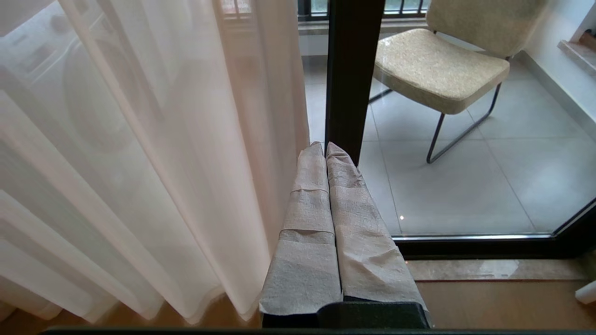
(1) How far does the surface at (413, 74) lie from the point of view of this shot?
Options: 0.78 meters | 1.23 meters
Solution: 1.23 meters
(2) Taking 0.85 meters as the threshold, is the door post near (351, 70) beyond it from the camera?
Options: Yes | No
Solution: No
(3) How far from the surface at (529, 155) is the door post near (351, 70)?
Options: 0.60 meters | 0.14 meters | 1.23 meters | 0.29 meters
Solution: 1.23 meters
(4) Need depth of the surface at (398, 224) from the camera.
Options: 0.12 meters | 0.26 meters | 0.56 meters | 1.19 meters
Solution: 1.19 meters
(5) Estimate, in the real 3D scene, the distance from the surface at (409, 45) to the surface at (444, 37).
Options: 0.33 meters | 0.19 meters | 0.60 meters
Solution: 0.19 meters
